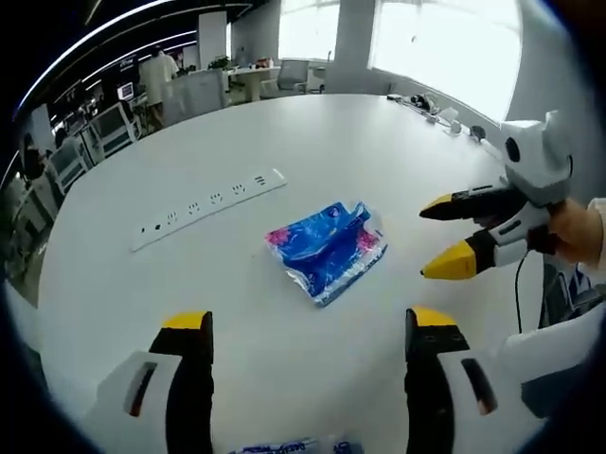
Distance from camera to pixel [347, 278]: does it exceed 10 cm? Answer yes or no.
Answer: yes
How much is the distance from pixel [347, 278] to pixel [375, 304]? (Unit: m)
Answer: They're about 0.05 m apart.
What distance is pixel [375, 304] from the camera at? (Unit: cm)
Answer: Somewhere near 21 cm.
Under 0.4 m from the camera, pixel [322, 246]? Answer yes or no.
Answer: yes
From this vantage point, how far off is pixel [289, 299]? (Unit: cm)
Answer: 21 cm.
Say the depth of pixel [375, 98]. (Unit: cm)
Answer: Depth: 96 cm.
